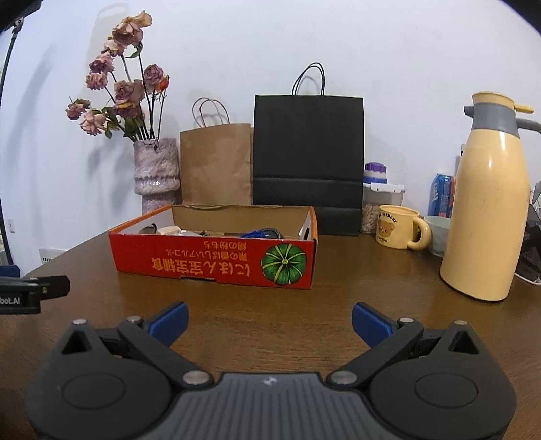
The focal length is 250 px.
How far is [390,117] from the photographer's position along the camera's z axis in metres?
0.571

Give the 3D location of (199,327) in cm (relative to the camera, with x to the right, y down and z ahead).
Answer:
(-7.9, 9.0, 25.5)

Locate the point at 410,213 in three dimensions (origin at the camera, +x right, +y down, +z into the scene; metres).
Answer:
(0.322, -0.073, 0.519)

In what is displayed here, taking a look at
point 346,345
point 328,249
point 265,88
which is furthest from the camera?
point 265,88

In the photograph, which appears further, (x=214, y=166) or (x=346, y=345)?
(x=214, y=166)

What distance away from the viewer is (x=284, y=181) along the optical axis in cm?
55.8

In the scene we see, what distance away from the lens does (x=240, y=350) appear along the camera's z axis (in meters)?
0.223

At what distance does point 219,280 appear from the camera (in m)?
0.348

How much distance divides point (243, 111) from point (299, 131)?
0.662 feet

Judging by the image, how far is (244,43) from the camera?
1.782 feet

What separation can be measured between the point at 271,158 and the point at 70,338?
0.540 m

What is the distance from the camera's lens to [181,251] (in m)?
0.338

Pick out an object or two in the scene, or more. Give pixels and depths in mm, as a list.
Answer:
- yellow bear mug [399,227]: 471 mm
- blue can [441,196]: 569 mm
- cream thermos jug [487,217]: 250 mm

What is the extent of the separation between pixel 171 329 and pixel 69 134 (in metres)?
1.075

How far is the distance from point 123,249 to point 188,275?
0.121 m

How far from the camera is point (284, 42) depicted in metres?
0.532

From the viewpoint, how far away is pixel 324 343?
0.761 feet

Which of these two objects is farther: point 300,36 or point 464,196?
point 300,36
